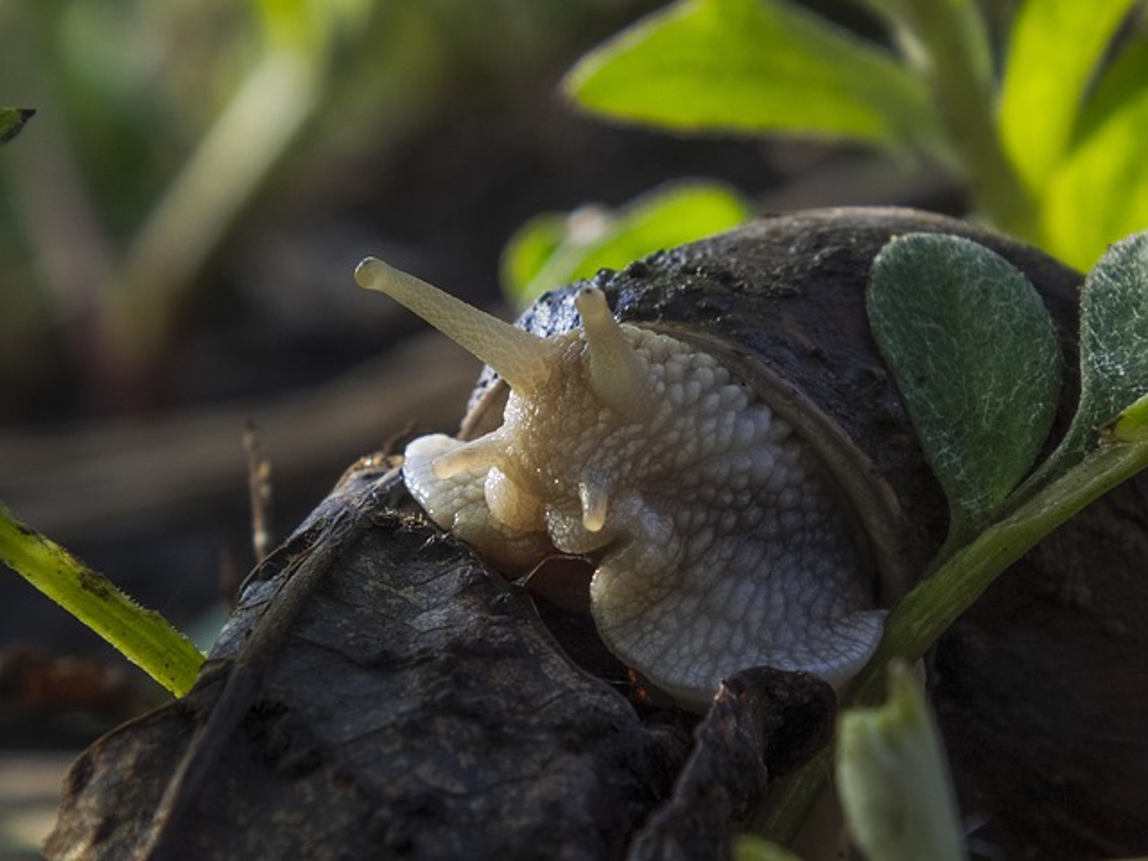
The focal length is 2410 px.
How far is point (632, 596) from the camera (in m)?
0.13
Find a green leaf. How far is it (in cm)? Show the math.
Position in the image: (965, 363)
Endpoints: (930, 234), (1001, 503)
Apparent size = √((1001 − 930)² + (503 − 234)²) = 278 px
Real size ≈ 1.5 cm
Distance from the camera = focal length × real size ÷ apparent size = 2410 × 1.5 ÷ 278 = 13.0 cm
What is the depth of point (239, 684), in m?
0.12
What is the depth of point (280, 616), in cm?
12.1
